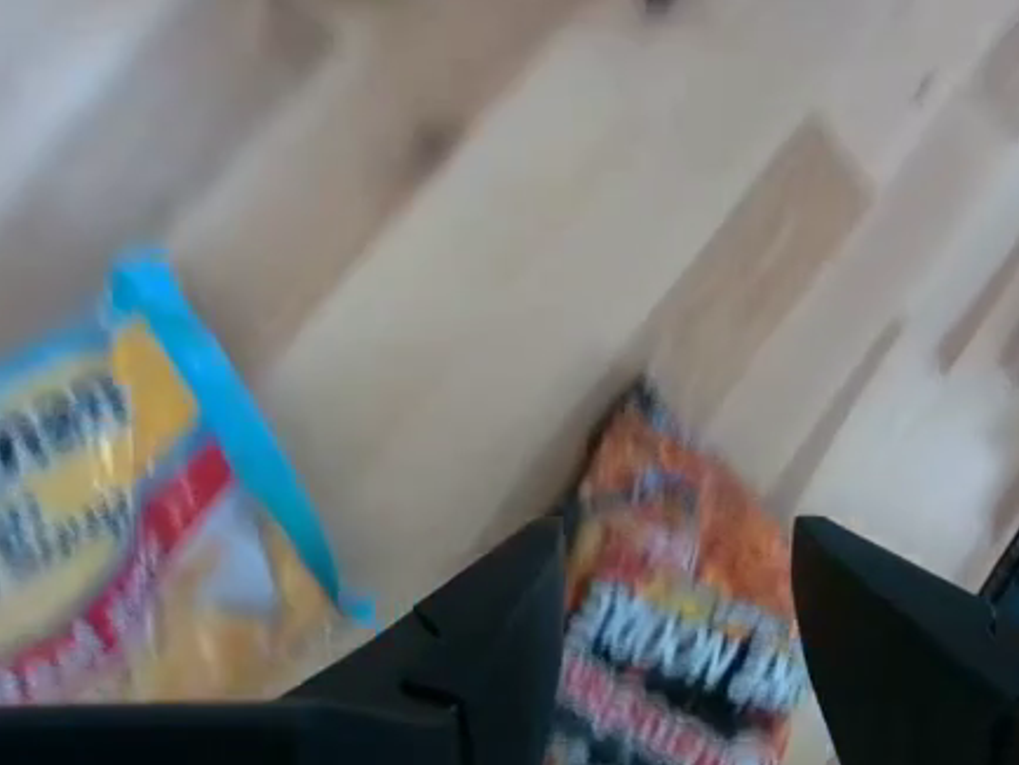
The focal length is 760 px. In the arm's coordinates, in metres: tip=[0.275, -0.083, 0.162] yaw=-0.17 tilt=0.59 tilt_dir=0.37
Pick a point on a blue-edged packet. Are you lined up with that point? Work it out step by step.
Blue-edged packet: pixel (62, 531)
Where the gripper would land: (396, 455)
Error right in the picture ≈ -0.088 m
Error up in the picture ≈ -0.010 m
Picture right, in the arm's axes = (cos(yaw), sin(yaw)) = (cos(-0.17), sin(-0.17)) = (0.986, -0.169)
Picture up, in the arm's axes = (-sin(yaw), cos(yaw)) = (0.169, 0.986)
Move = error right × picture right + error up × picture up = -0.088 × (0.986, -0.169) + (-0.010) × (0.169, 0.986) = (-0.088, 0.005) m
New position = tip + move = (0.275, -0.083) + (-0.088, 0.005) = (0.187, -0.078) m
Distance to move = √((-0.088)² + 0.005²) = 0.088 m
Lined up (within 0.02 m)? 0.088 ≥ 0.02, so no
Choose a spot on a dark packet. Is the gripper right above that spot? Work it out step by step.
Dark packet: pixel (684, 623)
Where the gripper would land: (396, 455)
Error right in the picture ≈ 0.087 m
Error up in the picture ≈ -0.060 m
Picture right, in the arm's axes = (cos(yaw), sin(yaw)) = (cos(-0.17), sin(-0.17)) = (0.986, -0.169)
Picture up, in the arm's axes = (-sin(yaw), cos(yaw)) = (0.169, 0.986)
Move = error right × picture right + error up × picture up = 0.087 × (0.986, -0.169) + (-0.060) × (0.169, 0.986) = (0.076, -0.074) m
New position = tip + move = (0.275, -0.083) + (0.076, -0.074) = (0.351, -0.157) m
Distance to move = √(0.076² + (-0.074)²) = 0.106 m
Lined up (within 0.02 m)? 0.106 ≥ 0.02, so no
